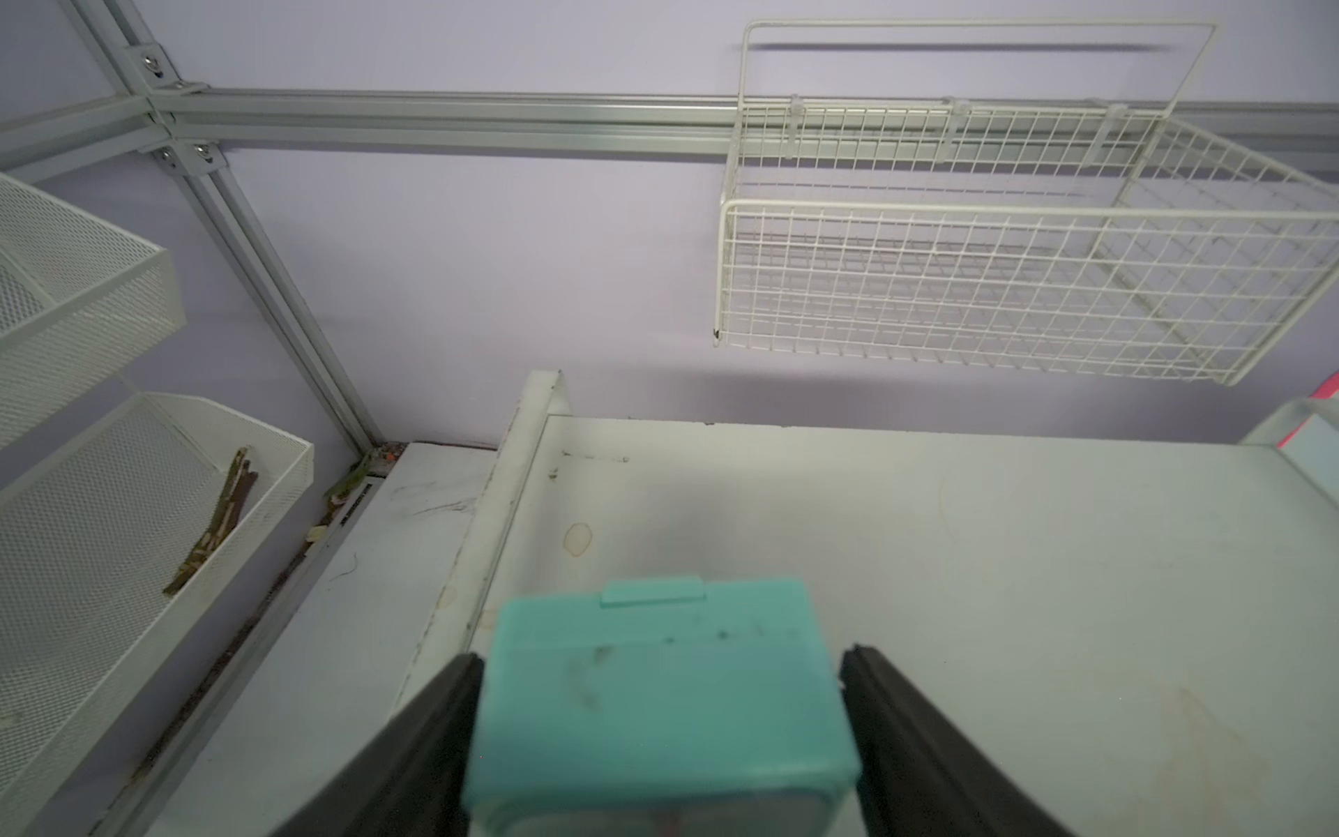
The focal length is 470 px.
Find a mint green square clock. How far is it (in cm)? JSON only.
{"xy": [662, 719], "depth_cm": 7.2}
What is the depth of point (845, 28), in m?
0.30
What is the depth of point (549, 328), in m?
0.50
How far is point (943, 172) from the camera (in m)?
0.34
